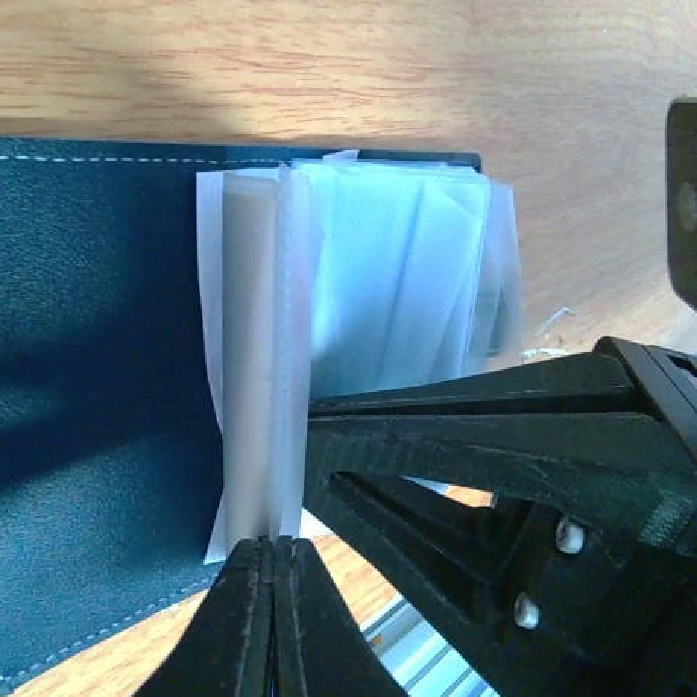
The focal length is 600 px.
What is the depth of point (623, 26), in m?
0.227
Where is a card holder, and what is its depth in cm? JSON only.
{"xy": [50, 249], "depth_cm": 10.3}
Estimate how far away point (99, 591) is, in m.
0.127
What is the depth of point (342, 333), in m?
0.148
